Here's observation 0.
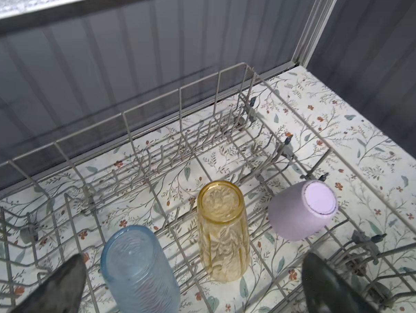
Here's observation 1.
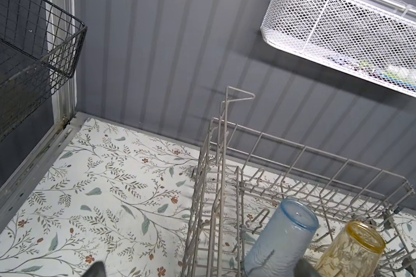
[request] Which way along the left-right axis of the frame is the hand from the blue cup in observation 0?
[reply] Right
